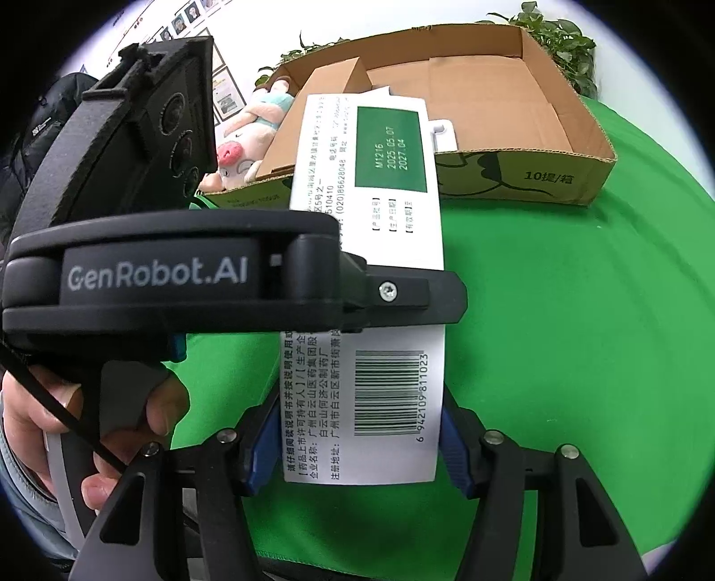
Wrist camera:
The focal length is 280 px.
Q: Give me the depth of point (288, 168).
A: around 244 mm
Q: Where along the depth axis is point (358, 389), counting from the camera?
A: around 95 mm
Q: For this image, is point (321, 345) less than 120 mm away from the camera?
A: yes
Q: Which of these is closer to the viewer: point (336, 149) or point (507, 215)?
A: point (336, 149)
